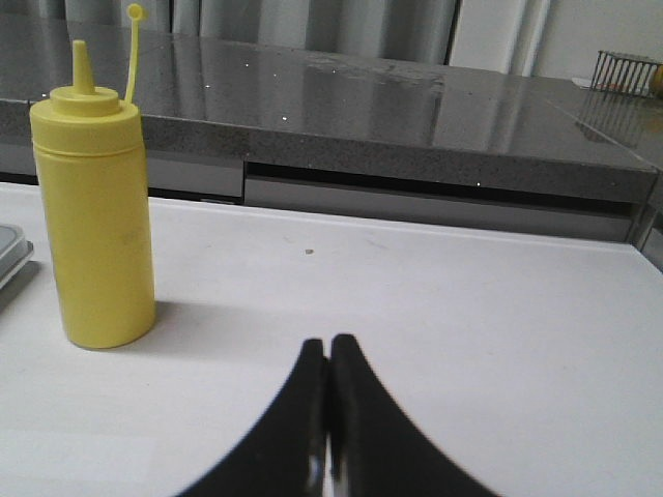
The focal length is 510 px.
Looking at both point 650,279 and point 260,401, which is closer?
point 260,401

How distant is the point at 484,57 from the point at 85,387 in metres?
1.014

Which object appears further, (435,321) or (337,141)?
(337,141)

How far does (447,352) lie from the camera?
395mm

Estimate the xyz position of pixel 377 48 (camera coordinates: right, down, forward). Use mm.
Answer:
(105, -403, 1095)

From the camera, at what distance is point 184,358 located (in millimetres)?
359

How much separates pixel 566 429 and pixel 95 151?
1.116 ft

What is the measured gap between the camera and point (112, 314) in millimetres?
344

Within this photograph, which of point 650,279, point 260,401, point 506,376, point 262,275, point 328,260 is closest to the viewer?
point 260,401

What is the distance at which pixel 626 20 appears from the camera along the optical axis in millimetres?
1050

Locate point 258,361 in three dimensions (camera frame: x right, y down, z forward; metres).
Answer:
(-0.050, 0.090, 0.365)

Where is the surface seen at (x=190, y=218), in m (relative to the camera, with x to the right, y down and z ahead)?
(-0.148, -0.019, 0.547)

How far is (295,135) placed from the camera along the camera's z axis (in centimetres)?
54.2

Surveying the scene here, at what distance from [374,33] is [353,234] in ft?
2.259

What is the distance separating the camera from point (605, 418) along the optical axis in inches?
13.79

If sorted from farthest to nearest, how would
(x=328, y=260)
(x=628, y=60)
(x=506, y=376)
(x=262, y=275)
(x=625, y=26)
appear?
(x=625, y=26) > (x=628, y=60) > (x=328, y=260) > (x=262, y=275) > (x=506, y=376)

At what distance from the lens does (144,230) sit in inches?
13.51

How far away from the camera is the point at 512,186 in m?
0.565

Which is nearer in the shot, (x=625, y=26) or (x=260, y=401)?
(x=260, y=401)

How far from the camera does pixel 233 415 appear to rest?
0.319m

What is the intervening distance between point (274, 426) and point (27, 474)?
0.260 meters

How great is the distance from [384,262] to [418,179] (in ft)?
0.366
